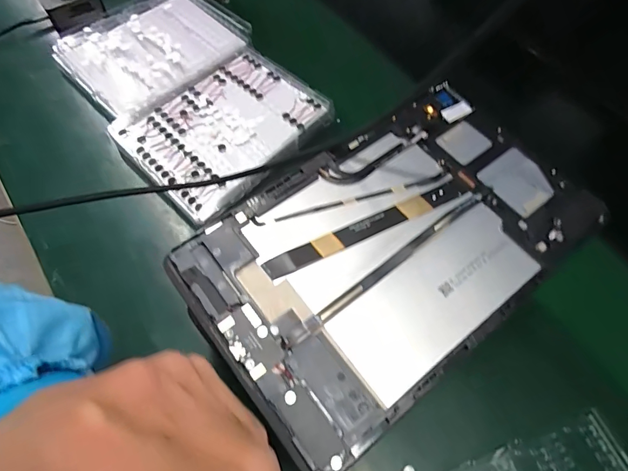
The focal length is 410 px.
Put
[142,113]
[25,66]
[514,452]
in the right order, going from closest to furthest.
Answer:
1. [514,452]
2. [142,113]
3. [25,66]

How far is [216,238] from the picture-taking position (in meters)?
0.247

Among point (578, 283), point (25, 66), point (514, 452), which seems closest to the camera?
point (514, 452)

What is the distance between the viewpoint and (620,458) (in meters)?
0.360

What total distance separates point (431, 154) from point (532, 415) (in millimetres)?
249

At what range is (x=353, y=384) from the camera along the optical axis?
0.211 meters

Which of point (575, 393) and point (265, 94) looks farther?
point (265, 94)

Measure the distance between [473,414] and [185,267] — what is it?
28.3cm

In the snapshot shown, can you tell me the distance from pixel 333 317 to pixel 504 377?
231 millimetres

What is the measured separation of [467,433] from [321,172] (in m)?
0.259

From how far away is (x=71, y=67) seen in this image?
1.727 ft

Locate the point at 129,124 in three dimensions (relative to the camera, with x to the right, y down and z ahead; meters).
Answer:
(-0.221, -0.133, 0.479)

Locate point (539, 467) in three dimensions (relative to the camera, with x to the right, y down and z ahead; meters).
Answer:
(0.187, 0.192, 0.353)

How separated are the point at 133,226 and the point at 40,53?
13.44 inches

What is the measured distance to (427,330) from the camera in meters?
0.230

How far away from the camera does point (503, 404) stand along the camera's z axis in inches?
14.45

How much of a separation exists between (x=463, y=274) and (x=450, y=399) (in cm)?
17.5

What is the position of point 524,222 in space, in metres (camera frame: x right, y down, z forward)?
(0.132, -0.009, 0.265)

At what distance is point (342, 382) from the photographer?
0.211m

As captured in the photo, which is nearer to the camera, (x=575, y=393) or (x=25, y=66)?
(x=575, y=393)

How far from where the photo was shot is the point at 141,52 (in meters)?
0.530

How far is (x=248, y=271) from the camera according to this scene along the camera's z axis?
0.241 m

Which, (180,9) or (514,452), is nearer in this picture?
(514,452)
